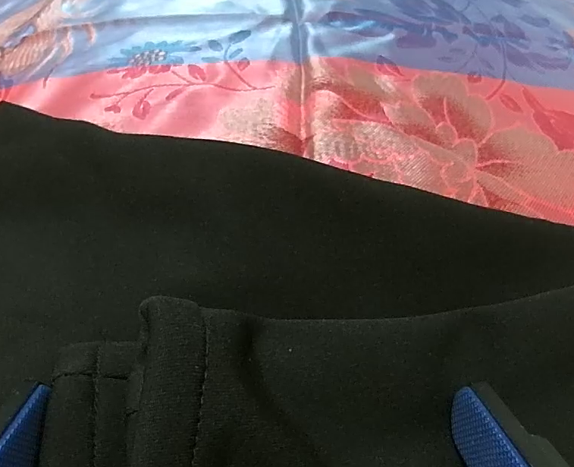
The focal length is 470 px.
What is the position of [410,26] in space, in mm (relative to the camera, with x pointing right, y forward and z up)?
(81, 274, 133)

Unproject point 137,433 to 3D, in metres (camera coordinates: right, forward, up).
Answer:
(-0.030, 0.085, -0.040)

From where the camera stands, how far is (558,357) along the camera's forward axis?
0.355 feet

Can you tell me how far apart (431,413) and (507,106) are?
0.178m

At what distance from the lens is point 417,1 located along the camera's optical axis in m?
0.307

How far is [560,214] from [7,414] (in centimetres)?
18.8

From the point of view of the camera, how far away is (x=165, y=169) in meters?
0.129

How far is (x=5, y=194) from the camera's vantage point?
4.98 inches

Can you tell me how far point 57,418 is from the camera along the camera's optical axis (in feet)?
0.290

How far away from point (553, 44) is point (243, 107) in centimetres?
24.6

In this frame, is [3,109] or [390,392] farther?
[3,109]

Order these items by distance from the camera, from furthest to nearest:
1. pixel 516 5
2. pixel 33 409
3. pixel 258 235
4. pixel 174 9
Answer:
1. pixel 516 5
2. pixel 174 9
3. pixel 258 235
4. pixel 33 409

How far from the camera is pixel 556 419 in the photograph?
9.9cm

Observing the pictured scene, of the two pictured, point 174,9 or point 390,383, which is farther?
point 174,9

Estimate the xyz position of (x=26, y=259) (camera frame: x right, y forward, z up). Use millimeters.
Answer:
(-73, 117, -7)

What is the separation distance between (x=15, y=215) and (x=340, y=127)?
12.9 centimetres

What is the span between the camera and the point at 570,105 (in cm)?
22.6

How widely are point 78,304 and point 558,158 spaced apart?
202 millimetres

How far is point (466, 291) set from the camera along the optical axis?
121 mm

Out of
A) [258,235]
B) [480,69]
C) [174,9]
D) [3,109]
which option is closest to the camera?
[258,235]

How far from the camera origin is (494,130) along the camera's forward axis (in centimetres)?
19.9

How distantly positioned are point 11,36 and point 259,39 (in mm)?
187

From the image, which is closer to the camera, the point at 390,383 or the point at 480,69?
the point at 390,383
